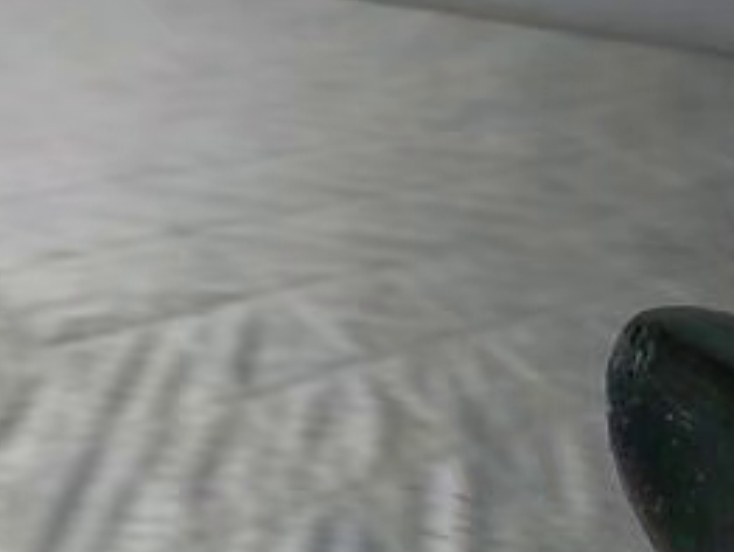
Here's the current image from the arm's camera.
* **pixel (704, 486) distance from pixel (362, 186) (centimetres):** 88
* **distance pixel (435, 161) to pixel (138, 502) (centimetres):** 52
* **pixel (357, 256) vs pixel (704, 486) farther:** pixel (357, 256)
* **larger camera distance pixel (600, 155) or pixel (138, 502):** pixel (600, 155)
